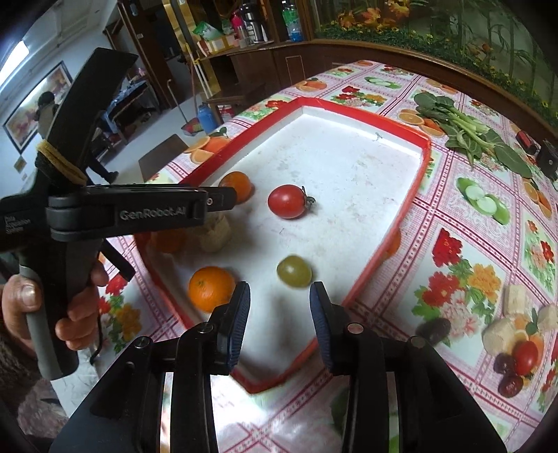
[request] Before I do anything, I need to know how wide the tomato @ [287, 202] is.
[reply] Roughly 1.3 inches.
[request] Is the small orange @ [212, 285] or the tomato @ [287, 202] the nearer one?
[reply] The small orange.
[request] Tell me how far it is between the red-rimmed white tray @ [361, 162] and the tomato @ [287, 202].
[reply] Roughly 4.2 inches.
